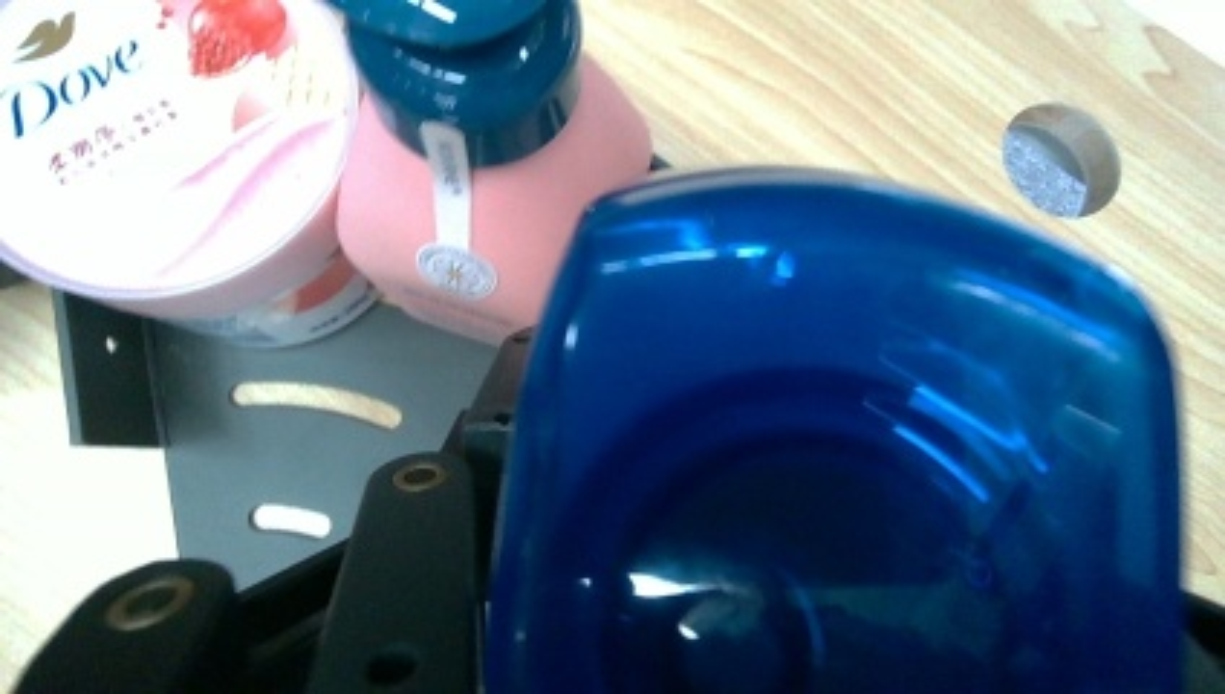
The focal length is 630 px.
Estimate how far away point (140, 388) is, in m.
0.197
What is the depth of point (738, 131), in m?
0.243
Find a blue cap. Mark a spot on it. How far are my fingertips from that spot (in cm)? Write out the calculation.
Where the fingertips would meet: at (661, 382), depth ≈ 11.2 cm
Blue cap: at (495, 88), depth ≈ 9.6 cm
Forward = object depth − fingertip depth = 9.6 − 11.2 = -1.6 cm
Right of the fingertips ≈ -2.6 cm
Down from the fingertips ≈ -4.6 cm
Distance = √(forward² + right² + down²) = √((-1.6)² + (-2.6)² + (-4.6)²) = 5.5 cm
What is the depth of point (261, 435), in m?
0.206
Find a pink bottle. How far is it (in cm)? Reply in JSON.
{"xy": [504, 134], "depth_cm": 10.3}
